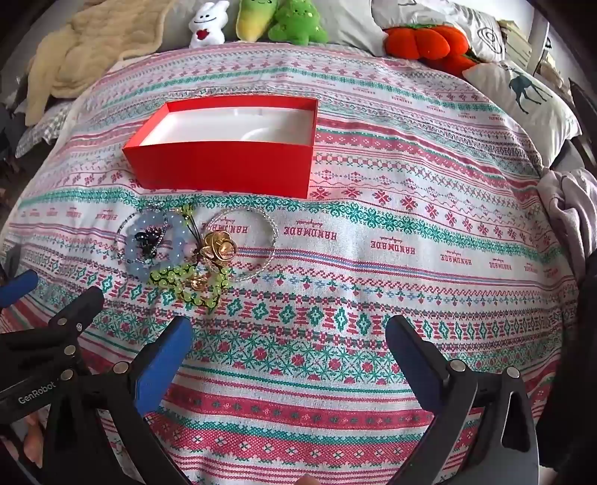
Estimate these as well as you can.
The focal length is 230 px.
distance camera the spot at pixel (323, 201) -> 19.3 centimetres.
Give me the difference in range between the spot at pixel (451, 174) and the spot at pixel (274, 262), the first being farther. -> 6.0 centimetres.
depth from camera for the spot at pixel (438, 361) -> 6.1 centimetres.
